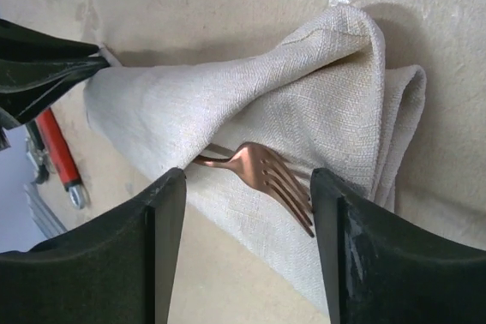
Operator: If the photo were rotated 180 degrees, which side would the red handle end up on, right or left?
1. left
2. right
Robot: 2. right
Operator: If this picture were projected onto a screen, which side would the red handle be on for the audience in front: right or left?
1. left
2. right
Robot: 1. left
